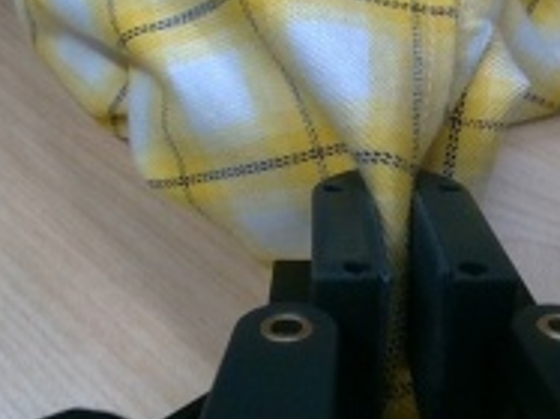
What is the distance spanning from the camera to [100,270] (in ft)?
0.51

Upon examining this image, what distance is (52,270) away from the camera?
15.8cm

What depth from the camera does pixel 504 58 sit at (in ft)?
0.45

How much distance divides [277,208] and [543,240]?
0.06 m

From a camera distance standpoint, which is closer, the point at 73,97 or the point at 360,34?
the point at 360,34

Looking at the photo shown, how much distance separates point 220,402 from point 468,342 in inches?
1.26

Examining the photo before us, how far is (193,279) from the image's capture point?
0.495 ft

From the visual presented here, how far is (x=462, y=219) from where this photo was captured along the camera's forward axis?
8.8 cm

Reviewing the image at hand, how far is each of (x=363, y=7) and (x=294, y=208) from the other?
39 millimetres

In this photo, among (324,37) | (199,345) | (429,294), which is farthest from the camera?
(199,345)

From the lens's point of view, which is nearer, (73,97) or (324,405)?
(324,405)

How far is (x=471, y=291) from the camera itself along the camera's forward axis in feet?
0.25

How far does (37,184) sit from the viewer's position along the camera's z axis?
17.4cm

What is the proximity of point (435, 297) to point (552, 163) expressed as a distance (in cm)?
9.1

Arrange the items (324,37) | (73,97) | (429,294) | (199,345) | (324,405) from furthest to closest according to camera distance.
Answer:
(73,97) → (199,345) → (324,37) → (429,294) → (324,405)

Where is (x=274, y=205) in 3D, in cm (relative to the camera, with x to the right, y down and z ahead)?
(-0.1, -0.1, 12.8)

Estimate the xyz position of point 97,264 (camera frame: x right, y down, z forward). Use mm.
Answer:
(-43, 13, 157)

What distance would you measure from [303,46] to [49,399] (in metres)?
0.09

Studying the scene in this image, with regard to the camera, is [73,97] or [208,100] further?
[73,97]

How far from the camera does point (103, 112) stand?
0.17 m

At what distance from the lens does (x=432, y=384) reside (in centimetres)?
8.1

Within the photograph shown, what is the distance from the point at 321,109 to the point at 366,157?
0.01 meters

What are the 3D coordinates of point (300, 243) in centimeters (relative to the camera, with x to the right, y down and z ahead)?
(0.4, 0.7, 12.8)
